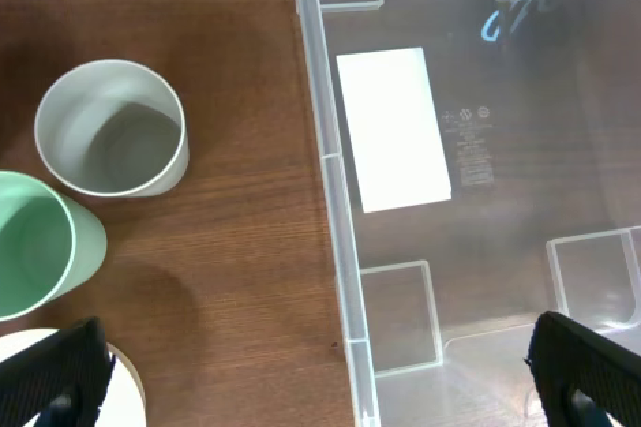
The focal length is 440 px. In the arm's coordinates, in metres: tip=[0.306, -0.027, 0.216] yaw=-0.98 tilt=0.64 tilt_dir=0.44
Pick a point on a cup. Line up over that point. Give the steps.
Cup: pixel (109, 118)
Spot straight below the gripper: (285, 285)
Gap right in the picture ≈ -0.121 m
Gap up in the picture ≈ 0.112 m
Picture right, in the arm's axes = (cos(yaw), sin(yaw)) = (cos(-0.98), sin(-0.98)) = (0.557, -0.830)
Picture up, in the arm's axes = (-sin(yaw), cos(yaw)) = (0.830, 0.557)
Move = gap right × picture right + gap up × picture up = -0.121 × (0.557, -0.830) + 0.112 × (0.830, 0.557) = (0.026, 0.163) m
Target = tip + move = (0.306, -0.027) + (0.026, 0.163) = (0.332, 0.136) m
Length of the move = √(0.026² + 0.163²) = 0.165 m
Already lined up (within 0.02 m)? 0.165 ≥ 0.02, so no
